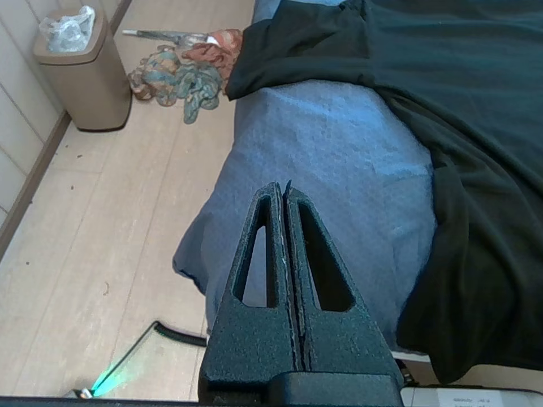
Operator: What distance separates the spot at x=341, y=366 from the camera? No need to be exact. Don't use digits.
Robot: seven centimetres
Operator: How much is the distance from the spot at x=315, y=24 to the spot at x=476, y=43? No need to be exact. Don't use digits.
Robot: twenty-two centimetres
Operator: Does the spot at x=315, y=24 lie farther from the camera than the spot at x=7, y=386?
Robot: no
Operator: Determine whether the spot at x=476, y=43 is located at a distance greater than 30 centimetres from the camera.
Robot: yes
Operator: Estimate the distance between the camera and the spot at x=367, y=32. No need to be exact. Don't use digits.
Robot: fifty-one centimetres
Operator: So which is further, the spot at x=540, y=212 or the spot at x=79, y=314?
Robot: the spot at x=79, y=314
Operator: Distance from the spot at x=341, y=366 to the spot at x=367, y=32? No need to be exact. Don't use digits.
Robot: fifty-three centimetres
